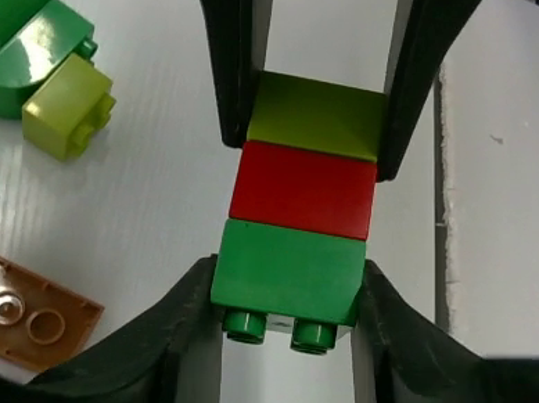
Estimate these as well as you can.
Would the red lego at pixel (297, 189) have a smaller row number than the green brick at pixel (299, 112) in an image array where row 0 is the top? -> no
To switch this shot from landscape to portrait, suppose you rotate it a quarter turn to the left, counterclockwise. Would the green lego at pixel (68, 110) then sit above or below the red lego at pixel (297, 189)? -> below
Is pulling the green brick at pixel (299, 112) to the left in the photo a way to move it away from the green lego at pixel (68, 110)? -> no
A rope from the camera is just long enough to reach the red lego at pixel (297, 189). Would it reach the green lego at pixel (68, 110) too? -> no
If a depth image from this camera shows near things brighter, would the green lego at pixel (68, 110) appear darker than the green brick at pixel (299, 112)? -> yes
